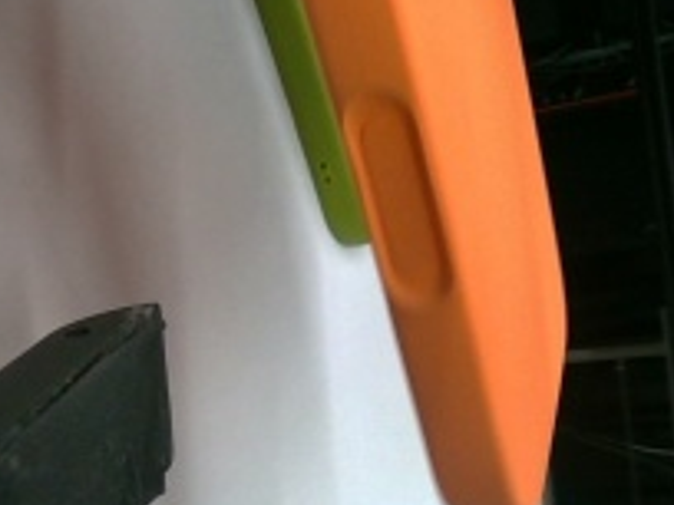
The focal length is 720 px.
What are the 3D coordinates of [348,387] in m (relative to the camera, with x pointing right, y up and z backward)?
(0.004, -0.046, -0.243)

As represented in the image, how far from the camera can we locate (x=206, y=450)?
0.17 m

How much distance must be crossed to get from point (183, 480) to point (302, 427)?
5.4 centimetres

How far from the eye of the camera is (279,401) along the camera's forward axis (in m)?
0.20

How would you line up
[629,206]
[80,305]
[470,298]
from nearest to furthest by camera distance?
[470,298] → [80,305] → [629,206]

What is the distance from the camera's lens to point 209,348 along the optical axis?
18.2cm

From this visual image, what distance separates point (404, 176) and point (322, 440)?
0.16 meters

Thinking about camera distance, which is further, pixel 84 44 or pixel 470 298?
pixel 84 44

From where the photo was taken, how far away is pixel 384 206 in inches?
3.18

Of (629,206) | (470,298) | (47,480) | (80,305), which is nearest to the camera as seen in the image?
(47,480)

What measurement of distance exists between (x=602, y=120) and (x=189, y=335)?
66.02 inches

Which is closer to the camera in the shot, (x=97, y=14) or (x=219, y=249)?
(x=97, y=14)

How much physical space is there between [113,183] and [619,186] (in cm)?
166.7

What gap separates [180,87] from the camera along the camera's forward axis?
0.611 feet

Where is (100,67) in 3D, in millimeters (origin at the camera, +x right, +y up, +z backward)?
(-50, 39, -163)

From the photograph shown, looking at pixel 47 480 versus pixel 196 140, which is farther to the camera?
pixel 196 140

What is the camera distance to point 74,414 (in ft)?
0.22

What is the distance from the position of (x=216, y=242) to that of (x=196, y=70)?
4.5 centimetres

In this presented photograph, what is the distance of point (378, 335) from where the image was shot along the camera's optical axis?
0.27 meters

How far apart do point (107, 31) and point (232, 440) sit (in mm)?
100

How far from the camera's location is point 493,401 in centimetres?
8.9

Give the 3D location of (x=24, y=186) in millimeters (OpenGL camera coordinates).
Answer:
(-57, 12, -141)

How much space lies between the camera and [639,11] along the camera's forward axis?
1326mm
